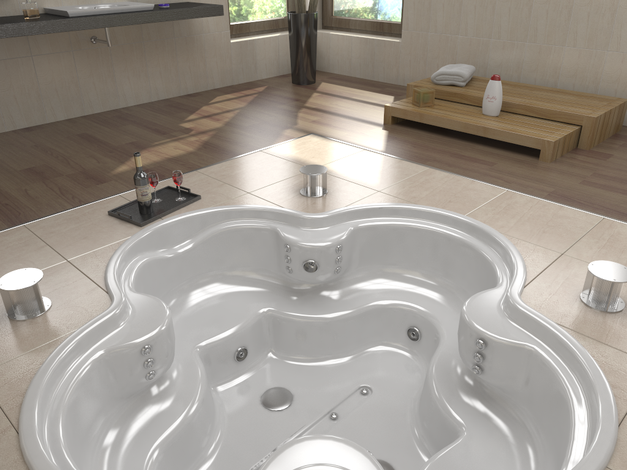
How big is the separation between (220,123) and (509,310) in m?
2.80

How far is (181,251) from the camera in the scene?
2.65 meters

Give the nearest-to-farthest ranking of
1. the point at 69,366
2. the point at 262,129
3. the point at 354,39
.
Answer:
the point at 69,366
the point at 262,129
the point at 354,39

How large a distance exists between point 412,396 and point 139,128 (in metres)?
2.82

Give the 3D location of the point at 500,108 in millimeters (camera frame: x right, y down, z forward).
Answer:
(1273, -865, 3696)

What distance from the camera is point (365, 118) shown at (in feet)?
13.9

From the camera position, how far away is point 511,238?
2458 mm

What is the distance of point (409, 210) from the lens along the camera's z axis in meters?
2.73

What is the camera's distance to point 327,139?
376 centimetres

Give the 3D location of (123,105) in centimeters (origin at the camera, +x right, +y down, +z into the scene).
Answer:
(-160, -110, 460)

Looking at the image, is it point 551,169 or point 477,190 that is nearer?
point 477,190

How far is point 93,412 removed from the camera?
72.8 inches

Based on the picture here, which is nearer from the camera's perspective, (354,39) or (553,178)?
(553,178)

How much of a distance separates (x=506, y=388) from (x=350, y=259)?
102cm

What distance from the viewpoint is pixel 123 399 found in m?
1.99

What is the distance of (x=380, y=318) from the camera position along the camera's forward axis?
273 centimetres

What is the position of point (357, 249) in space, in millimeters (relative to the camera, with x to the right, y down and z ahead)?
(222, 76, 2758)

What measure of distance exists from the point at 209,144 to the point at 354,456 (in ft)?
8.74

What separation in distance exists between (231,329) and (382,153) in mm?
1588

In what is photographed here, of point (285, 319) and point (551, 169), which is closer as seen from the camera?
point (285, 319)

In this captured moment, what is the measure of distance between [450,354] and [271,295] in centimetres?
93

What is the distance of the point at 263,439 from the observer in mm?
2262

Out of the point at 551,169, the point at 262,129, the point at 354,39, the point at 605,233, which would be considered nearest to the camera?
the point at 605,233
